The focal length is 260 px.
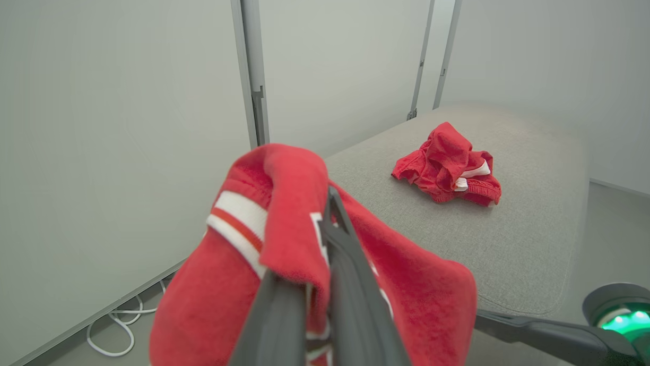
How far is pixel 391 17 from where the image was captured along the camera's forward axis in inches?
42.28

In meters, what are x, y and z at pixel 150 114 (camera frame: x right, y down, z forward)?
(-0.376, -0.148, 0.546)

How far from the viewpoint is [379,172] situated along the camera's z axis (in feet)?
1.909

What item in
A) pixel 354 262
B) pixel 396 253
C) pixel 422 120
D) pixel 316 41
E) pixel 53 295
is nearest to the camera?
pixel 354 262

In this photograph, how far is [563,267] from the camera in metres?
0.385

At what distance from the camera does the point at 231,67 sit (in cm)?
64.8

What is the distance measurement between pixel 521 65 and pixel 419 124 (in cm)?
69.4

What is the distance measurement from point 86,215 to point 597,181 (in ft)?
5.954

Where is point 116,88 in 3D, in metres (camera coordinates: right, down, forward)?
(-0.405, -0.184, 0.483)

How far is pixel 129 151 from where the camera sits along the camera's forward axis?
21.25 inches

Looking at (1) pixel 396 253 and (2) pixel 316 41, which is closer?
(1) pixel 396 253

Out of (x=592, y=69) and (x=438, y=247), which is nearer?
(x=438, y=247)

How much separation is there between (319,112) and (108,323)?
0.885m

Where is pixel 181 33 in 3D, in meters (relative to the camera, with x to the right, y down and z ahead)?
(-0.308, -0.320, 0.534)

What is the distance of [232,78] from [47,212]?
47.7 centimetres

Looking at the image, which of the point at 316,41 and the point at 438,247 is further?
the point at 316,41

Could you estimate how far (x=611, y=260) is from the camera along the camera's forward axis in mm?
820

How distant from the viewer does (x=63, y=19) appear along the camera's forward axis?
392mm

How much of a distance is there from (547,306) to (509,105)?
1200 mm

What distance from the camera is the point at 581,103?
1.021 m

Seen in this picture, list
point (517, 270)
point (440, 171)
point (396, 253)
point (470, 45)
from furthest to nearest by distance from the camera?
point (470, 45)
point (440, 171)
point (517, 270)
point (396, 253)

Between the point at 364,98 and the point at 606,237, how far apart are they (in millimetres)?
1069

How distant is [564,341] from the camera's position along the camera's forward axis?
13.0 cm
